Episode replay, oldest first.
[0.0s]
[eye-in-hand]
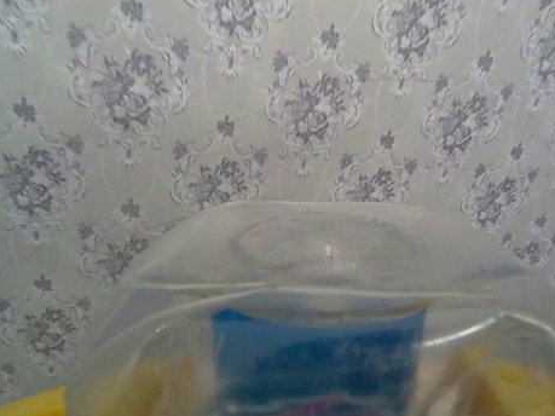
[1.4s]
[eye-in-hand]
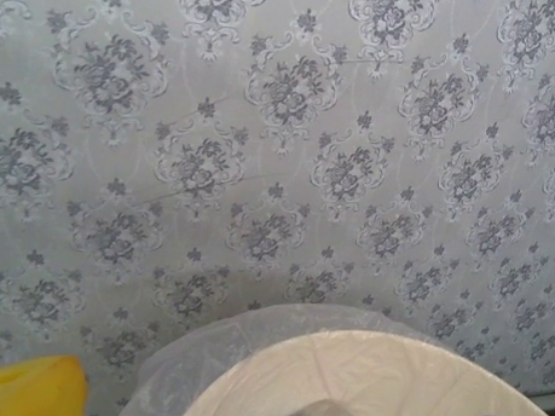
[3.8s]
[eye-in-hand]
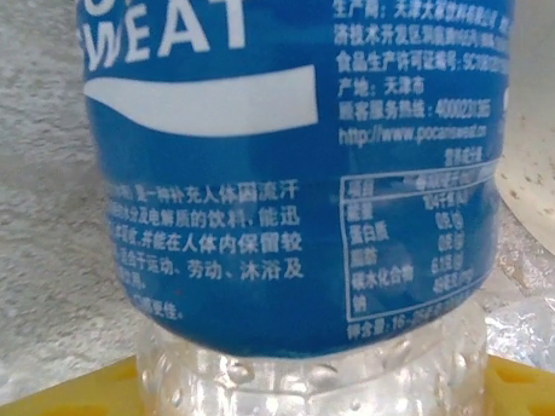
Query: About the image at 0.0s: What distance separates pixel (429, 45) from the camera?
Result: 30.6 centimeters.
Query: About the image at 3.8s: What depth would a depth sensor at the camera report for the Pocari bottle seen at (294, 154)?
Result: 5.6 centimeters.
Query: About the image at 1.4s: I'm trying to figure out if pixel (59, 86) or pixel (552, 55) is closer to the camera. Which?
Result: Pixel (59, 86).
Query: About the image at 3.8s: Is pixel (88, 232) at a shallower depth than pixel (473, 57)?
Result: No.
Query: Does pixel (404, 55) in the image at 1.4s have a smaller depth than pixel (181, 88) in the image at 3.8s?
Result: No.
